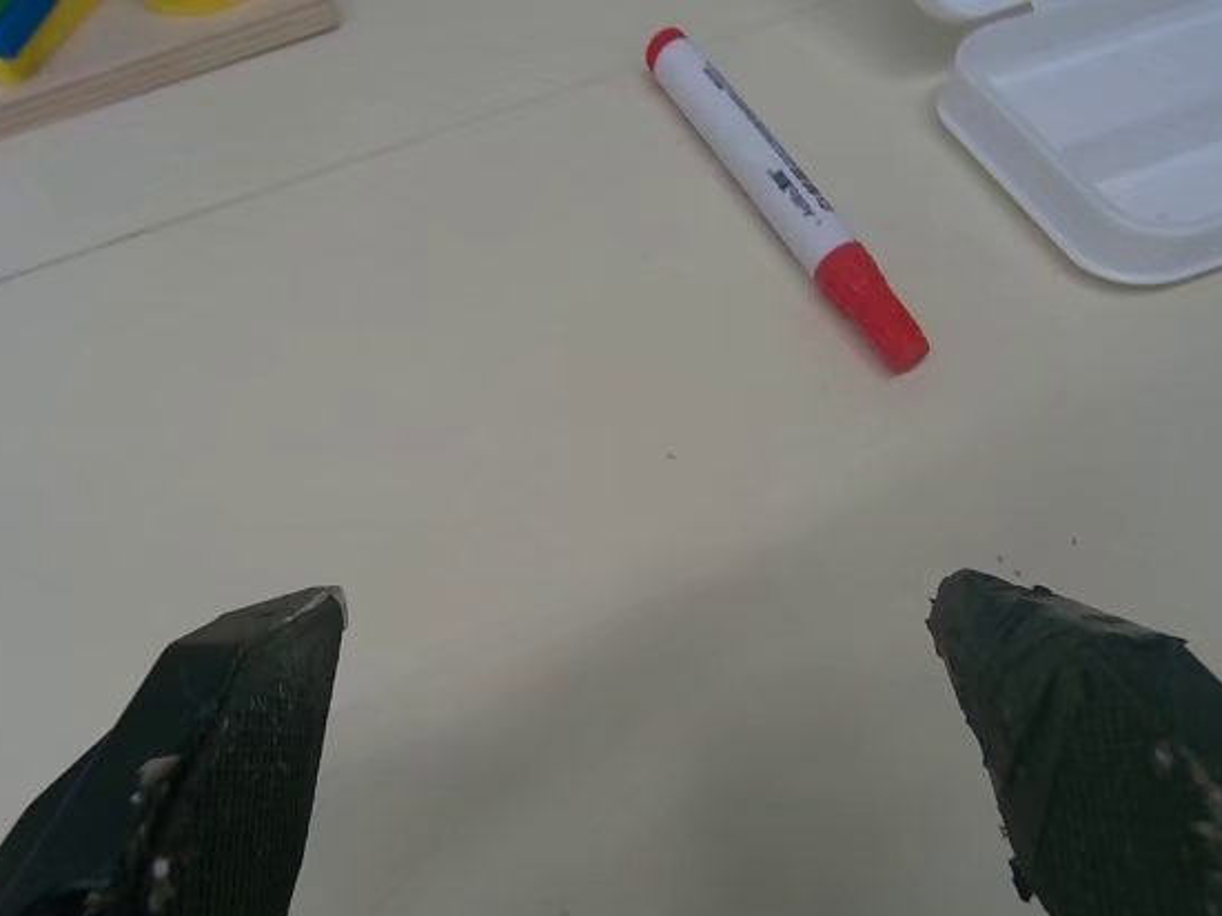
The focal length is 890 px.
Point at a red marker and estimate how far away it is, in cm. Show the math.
Position in the image: (790, 198)
Edges: (763, 217), (810, 180)
Size in the image = sqrt((810 - 763)^2 + (217 - 180)^2) = 60 px
Actual size ≈ 1.4 cm
Depth = focal length * actual size / size in the image = 890 * 1.4 / 60 = 20.8 cm
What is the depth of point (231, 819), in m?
0.069
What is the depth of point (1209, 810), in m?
0.061
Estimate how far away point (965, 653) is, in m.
0.094
